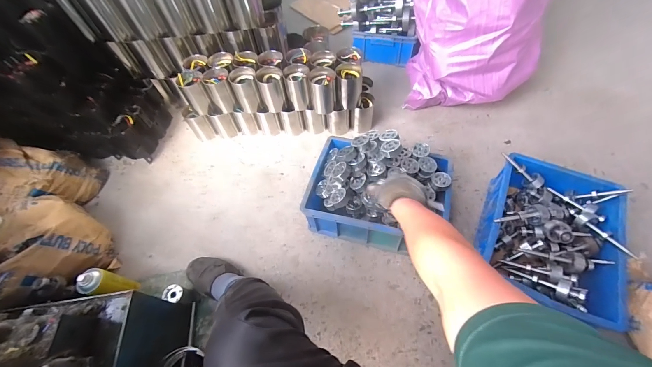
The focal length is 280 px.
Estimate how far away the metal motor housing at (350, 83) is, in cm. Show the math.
Endpoints: (347, 62), (350, 110)
True span ≈ 17.3 cm
Span in the image = √((350 − 347)² + (110 − 62)²) = 48 px
Distance from the camera = focal length × true span ÷ span in the image = 280 × 17.3 ÷ 48 = 100.9 cm
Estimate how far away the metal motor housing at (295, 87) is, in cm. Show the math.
Endpoints: (296, 63), (296, 111)
True span ≈ 17.2 cm
Span in the image = 111 − 63 = 48 px
Distance from the camera = focal length × true span ÷ span in the image = 280 × 17.2 ÷ 48 = 100.3 cm
